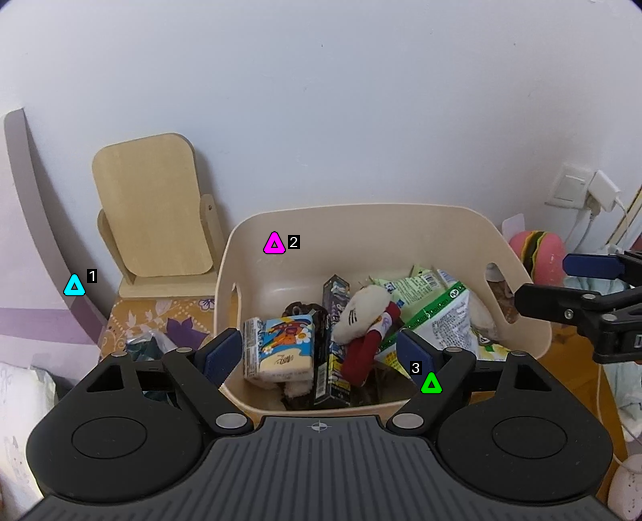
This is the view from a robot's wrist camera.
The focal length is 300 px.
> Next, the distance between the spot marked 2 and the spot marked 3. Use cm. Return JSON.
{"value_cm": 26.4}
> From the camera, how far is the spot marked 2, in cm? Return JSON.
{"value_cm": 32.1}
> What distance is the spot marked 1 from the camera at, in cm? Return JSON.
{"value_cm": 36.4}
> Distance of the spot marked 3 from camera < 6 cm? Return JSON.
{"value": false}
